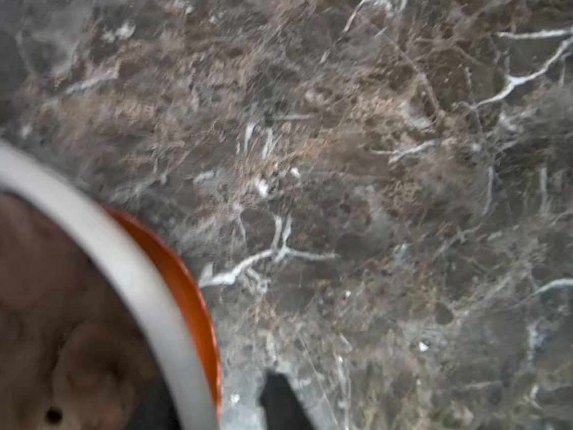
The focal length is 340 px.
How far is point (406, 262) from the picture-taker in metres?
0.298

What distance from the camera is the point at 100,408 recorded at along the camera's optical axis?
0.377 feet

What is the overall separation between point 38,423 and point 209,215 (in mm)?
162

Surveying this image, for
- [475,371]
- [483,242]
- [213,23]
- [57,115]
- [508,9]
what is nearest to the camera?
[57,115]

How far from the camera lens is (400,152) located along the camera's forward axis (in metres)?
0.313

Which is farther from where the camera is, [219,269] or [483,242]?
[483,242]

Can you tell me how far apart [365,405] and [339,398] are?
0.021 meters

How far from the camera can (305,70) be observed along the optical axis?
0.297 meters

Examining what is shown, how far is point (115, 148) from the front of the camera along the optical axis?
23.6cm

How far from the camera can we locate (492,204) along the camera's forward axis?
0.332m

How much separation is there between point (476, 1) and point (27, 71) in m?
0.418

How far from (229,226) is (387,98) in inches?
6.99

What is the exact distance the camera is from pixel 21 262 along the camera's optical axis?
0.114 meters

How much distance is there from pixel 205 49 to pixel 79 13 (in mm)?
106

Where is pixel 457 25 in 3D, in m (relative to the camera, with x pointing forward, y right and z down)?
(0.355, 0.158, -0.171)

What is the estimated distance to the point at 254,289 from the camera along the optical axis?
0.255 meters

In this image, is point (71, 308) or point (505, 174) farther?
point (505, 174)

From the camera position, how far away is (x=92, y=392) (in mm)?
115

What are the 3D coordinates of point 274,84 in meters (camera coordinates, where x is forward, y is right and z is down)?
(0.286, -0.012, -0.104)

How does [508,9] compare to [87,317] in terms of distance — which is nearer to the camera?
[87,317]

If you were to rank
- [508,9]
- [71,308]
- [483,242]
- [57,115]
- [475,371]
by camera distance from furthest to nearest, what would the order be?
[508,9], [483,242], [475,371], [57,115], [71,308]

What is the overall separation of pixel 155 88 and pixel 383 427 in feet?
0.964

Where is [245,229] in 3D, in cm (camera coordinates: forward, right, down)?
(25.9, -3.4, 1.0)
